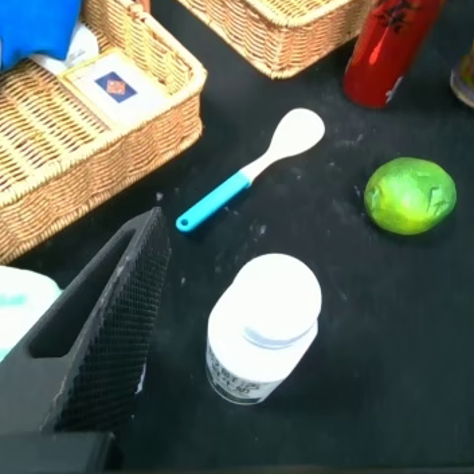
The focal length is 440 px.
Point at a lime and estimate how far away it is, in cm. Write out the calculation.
Location: (410, 196)
Endpoints: (364, 196), (455, 196)
Apparent size = 455 − 364 = 91 px
Physical size ≈ 7.6 cm
Depth = focal length × physical size / apparent size = 440 × 7.6 / 91 = 36.7 cm
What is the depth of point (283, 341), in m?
0.19
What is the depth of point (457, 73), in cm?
47.2
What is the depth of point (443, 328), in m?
0.36
